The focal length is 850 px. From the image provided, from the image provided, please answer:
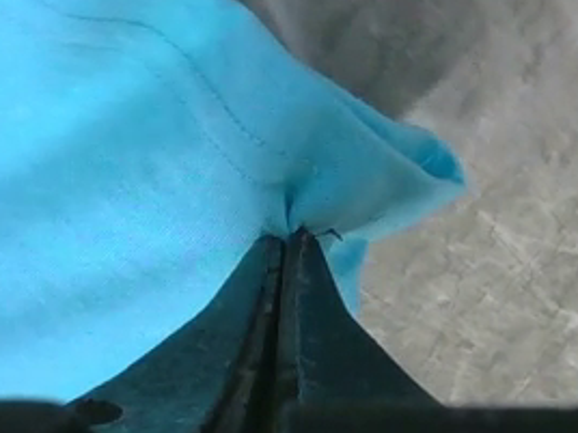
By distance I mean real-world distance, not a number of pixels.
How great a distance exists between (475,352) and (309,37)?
94mm

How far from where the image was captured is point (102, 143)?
0.535ft

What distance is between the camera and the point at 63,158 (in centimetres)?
16.6

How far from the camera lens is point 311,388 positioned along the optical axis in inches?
3.29

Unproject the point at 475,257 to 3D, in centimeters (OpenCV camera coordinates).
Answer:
(4.1, 0.9, 18.6)

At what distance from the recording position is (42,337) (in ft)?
0.64

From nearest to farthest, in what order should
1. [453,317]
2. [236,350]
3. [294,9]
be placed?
1. [236,350]
2. [294,9]
3. [453,317]

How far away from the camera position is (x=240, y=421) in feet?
0.25

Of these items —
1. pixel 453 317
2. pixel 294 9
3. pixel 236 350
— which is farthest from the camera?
pixel 453 317

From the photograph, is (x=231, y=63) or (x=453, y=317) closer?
(x=231, y=63)

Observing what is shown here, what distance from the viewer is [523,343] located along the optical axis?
204 mm

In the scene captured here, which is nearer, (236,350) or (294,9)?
(236,350)

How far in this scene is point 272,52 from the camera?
14.8 cm

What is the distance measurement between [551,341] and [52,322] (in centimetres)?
11.6

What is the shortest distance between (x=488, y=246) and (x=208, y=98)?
0.07m

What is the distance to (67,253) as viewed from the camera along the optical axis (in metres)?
0.18

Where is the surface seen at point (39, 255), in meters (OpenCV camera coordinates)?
(-0.052, 0.008, 0.181)

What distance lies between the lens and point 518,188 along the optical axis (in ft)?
0.57

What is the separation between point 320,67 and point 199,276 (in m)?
0.05

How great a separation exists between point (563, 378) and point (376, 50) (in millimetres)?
106

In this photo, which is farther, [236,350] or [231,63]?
[231,63]

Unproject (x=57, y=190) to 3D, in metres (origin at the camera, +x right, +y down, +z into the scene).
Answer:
(-0.046, -0.005, 0.171)

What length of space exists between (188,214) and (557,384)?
0.350 feet
